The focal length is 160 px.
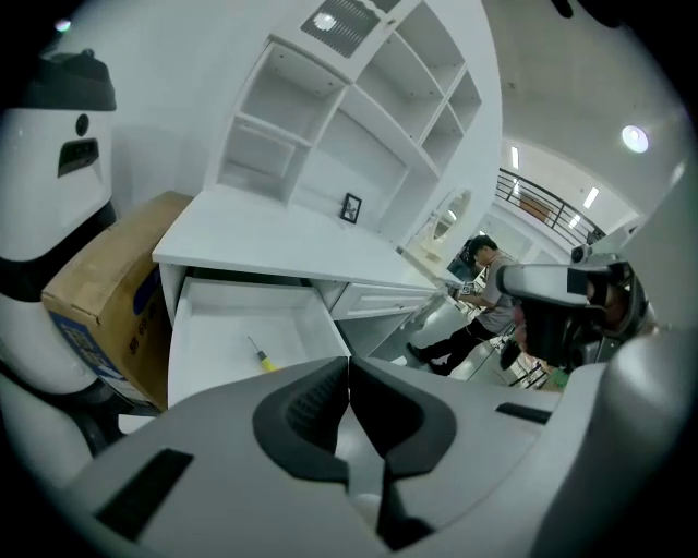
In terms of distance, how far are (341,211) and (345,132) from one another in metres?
0.43

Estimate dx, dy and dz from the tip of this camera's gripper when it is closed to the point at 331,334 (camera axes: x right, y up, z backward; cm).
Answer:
(-5.0, -9.4, -29.2)

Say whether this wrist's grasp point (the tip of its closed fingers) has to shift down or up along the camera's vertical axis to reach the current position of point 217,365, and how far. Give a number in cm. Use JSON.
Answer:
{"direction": "down", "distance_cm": 12.0}

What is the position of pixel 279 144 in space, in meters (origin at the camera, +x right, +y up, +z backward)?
(-0.295, 0.575, -0.579)

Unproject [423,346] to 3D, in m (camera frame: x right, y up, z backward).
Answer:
(0.900, -0.833, -1.767)

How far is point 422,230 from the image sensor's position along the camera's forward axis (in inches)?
58.89

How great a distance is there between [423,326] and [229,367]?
2.37 m

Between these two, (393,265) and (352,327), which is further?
(352,327)

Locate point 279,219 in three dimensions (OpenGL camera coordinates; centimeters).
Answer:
(-21.3, 17.7, -48.4)

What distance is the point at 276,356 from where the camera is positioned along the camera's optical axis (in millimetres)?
341

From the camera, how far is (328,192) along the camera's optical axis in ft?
2.78

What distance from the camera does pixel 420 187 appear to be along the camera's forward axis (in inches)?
36.50

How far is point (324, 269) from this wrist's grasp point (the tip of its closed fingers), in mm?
269

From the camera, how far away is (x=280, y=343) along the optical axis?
375mm

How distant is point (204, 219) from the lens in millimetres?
281

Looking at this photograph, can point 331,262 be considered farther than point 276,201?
No

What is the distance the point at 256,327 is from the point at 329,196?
30.15 inches

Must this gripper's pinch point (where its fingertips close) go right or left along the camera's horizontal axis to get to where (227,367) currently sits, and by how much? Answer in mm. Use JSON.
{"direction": "left", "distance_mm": 242}

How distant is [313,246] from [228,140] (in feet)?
1.54

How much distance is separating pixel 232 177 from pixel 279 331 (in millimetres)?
658

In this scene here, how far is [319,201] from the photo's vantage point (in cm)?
84.7

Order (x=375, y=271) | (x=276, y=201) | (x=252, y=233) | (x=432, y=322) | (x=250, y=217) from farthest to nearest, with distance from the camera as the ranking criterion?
(x=432, y=322) > (x=276, y=201) > (x=375, y=271) > (x=250, y=217) > (x=252, y=233)

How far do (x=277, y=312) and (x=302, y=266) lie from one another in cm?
20.2

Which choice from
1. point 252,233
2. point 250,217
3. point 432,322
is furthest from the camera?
point 432,322

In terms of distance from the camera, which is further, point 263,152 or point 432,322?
point 432,322

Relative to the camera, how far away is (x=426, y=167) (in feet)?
2.52

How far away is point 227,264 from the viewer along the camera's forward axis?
9.15 inches
